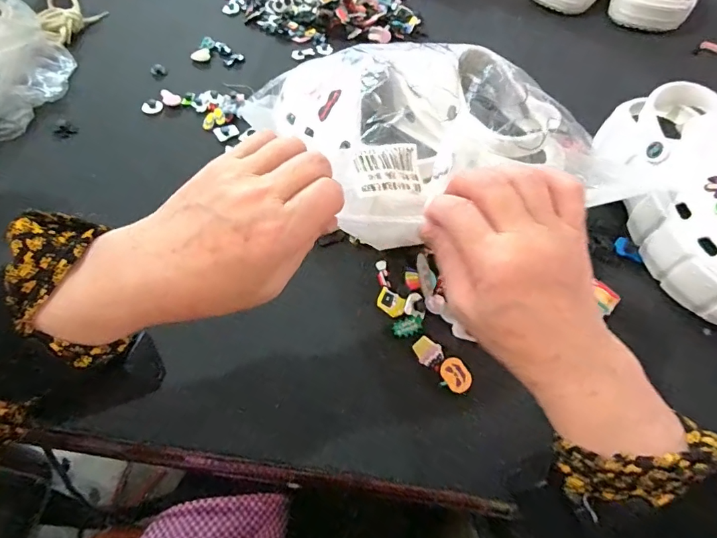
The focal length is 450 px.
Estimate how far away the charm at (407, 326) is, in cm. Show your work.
Opposite edges: (391, 331), (423, 321)
Real span ≈ 2.8 cm
Span in the image = √((423 − 391)² + (331 − 321)²) = 34 px
Depth = focal length × real span / span in the image = 450 × 2.8 / 34 = 37.1 cm
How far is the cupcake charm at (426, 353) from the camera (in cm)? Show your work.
Opposite edges: (413, 343), (441, 361)
Real span ≈ 2.7 cm
Span in the image = √((441 − 413)² + (361 − 343)²) = 33 px
Depth = focal length × real span / span in the image = 450 × 2.7 / 33 = 36.8 cm
